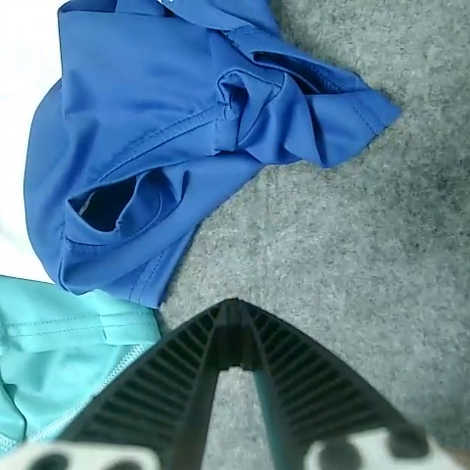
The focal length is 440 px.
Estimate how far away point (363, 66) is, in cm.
24.2
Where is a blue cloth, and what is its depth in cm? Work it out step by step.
Location: (179, 97)
Opposite edges: (26, 219), (278, 29)
Apparent size = sqrt((278 - 26)^2 + (219 - 29)^2) = 316 px
Physical size ≈ 16.7 cm
Depth = focal length * physical size / apparent size = 440 * 16.7 / 316 = 23.3 cm
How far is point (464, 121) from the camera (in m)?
0.231
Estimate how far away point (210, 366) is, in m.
0.108
